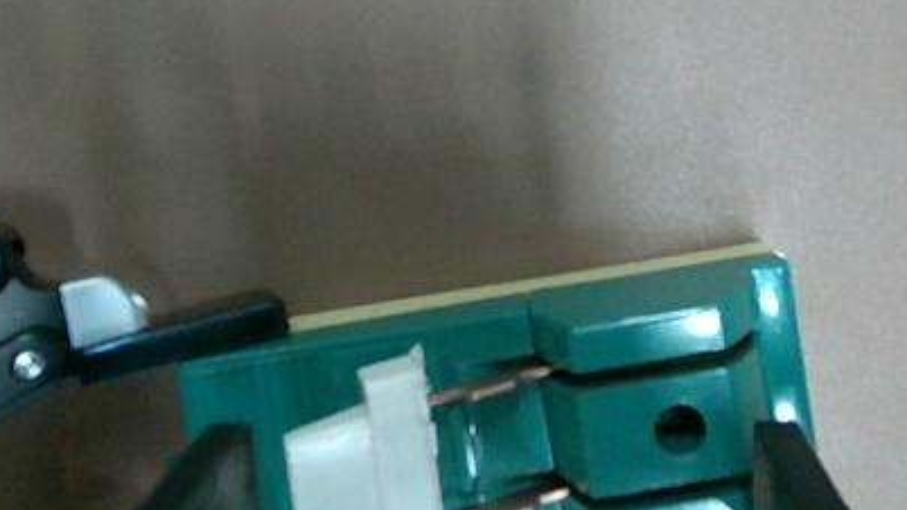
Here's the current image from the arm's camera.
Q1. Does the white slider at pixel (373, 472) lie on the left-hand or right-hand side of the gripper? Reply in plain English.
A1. Going by the photo, left.

